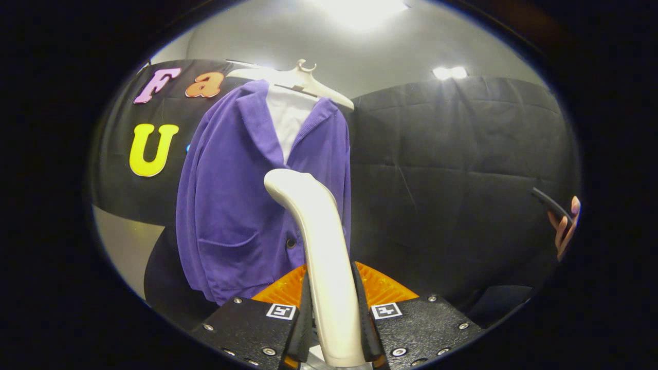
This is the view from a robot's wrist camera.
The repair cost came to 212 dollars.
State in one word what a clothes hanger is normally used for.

Hanging

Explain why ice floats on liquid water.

Ice floats because it is less dense than liquid water.

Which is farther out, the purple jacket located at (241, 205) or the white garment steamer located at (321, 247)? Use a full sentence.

Comparing how far the purple jacket located at (241, 205) and the white garment steamer located at (321, 247) are from the camera, the farther is the purple jacket.

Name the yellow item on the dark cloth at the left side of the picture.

A letter U

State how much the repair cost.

212 dollars

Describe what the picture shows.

A gripper holds a cream-coloured curved tool in front of clothing on a hanger, with dark cloth and colourful letters behind it.

